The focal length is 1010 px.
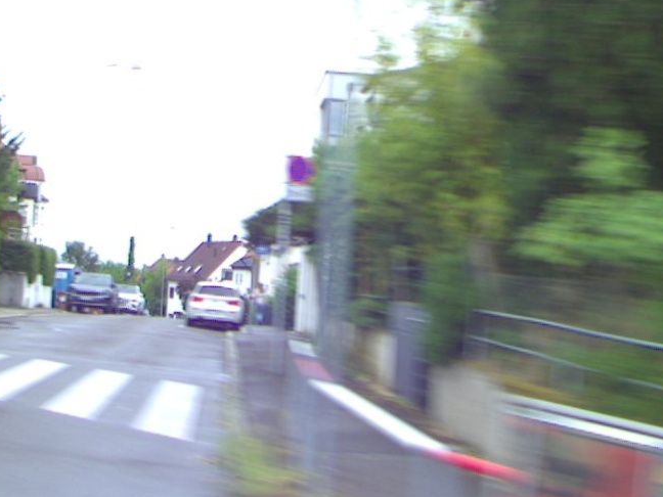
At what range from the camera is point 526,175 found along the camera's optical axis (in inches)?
311

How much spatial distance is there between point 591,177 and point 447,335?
9.91ft

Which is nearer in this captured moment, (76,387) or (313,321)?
(76,387)

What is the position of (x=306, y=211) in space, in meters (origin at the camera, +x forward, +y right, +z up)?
(16.35, -0.44, 0.58)

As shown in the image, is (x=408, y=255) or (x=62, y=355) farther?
(x=62, y=355)

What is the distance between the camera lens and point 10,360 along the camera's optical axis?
47.8ft

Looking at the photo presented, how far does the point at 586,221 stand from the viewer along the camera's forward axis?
6472 millimetres

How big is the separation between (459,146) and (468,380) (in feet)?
12.3

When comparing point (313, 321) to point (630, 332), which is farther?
point (313, 321)

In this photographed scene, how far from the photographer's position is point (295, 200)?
1469 cm

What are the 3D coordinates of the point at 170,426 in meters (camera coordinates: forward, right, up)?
(9.95, -1.62, -1.73)

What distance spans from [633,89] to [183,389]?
7747 millimetres

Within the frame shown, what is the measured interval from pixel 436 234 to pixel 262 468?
5.92 m

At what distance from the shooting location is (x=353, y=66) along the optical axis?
232 inches

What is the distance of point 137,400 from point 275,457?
5.11 m

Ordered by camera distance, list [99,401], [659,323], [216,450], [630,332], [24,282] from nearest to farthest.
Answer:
1. [659,323]
2. [630,332]
3. [216,450]
4. [99,401]
5. [24,282]

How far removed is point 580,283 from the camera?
7.76m

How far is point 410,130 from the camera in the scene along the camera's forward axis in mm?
11624

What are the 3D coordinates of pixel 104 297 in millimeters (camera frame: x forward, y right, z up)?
(40102, -9219, -1898)

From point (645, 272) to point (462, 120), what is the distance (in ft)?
18.7

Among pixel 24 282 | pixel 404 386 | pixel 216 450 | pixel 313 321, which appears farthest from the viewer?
pixel 24 282

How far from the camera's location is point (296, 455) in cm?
808

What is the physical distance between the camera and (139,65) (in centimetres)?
3364
